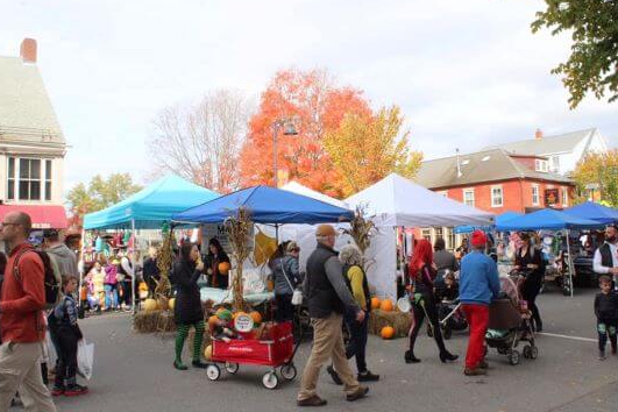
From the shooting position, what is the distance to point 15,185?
21.9 m

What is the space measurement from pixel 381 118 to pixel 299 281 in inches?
868

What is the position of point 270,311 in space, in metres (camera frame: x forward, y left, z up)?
(9.63, 0.71, -1.95)

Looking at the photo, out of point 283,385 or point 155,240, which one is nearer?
point 283,385

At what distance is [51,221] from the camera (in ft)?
71.3

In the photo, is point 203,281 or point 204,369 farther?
point 203,281

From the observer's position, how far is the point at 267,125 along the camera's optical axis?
31.3m

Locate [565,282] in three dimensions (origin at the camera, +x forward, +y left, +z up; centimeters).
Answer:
(1600, -792, -236)

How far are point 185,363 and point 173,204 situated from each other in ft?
18.7

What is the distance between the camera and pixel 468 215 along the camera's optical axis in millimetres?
12249

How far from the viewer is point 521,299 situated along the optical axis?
8545mm

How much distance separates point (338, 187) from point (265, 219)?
827 inches

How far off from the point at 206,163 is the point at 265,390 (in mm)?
28133

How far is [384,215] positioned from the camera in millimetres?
11506

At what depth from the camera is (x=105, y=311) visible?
14654 mm

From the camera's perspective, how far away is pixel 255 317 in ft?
24.4

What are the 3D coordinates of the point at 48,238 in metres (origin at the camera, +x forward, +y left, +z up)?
(6.72, 3.33, -0.41)

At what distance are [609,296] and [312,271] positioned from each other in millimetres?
4605

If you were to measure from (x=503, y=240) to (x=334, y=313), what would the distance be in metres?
21.4

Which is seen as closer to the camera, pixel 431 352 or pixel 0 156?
pixel 431 352

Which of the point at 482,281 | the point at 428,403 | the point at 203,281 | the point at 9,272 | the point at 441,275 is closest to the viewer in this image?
the point at 9,272

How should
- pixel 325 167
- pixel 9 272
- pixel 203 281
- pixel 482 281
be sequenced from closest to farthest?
pixel 9 272, pixel 482 281, pixel 203 281, pixel 325 167

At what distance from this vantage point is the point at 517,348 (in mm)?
7982
